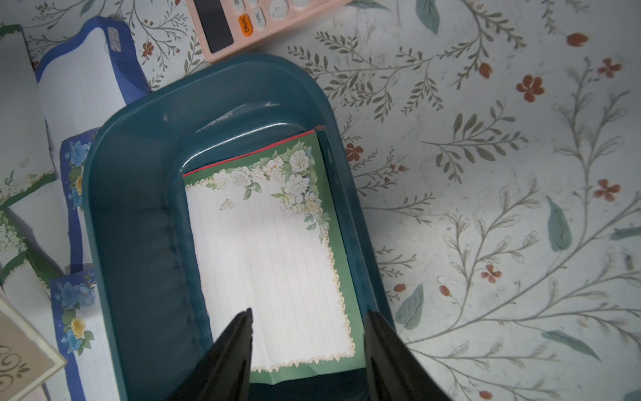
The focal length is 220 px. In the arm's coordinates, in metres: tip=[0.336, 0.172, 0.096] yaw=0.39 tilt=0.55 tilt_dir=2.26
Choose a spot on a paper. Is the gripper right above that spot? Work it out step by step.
Paper: at (270, 270)
Where the gripper would land: (329, 274)
Offset right in the picture ≈ -0.048 m
Offset up in the picture ≈ 0.001 m
Picture right, in the arm's axes = (cos(yaw), sin(yaw)) = (cos(0.39), sin(0.39)) = (0.925, 0.380)
Picture up, in the arm's axes = (-sin(yaw), cos(yaw)) = (-0.380, 0.925)
Move = offset right * picture right + offset up * picture up = -0.048 * (0.925, 0.380) + 0.001 * (-0.380, 0.925) = (-0.045, -0.017) m
New position = tip + move = (0.336, 0.172) + (-0.045, -0.017) = (0.291, 0.155) m
Distance to move = sqrt((-0.045)^2 + (-0.017)^2) = 0.048 m
Lined up (within 0.02 m)? 0.048 >= 0.02, so no
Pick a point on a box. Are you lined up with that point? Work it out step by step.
Box: at (139, 242)
Where the gripper would land: (329, 274)
Offset right in the picture ≈ -0.130 m
Offset up in the picture ≈ 0.024 m
Picture right, in the arm's axes = (cos(yaw), sin(yaw)) = (cos(0.39), sin(0.39)) = (0.925, 0.380)
Picture up, in the arm's axes = (-sin(yaw), cos(yaw)) = (-0.380, 0.925)
Move = offset right * picture right + offset up * picture up = -0.130 * (0.925, 0.380) + 0.024 * (-0.380, 0.925) = (-0.129, -0.027) m
New position = tip + move = (0.336, 0.172) + (-0.129, -0.027) = (0.207, 0.145) m
Distance to move = sqrt((-0.129)^2 + (-0.027)^2) = 0.132 m
Lined up (within 0.02 m)? 0.132 >= 0.02, so no
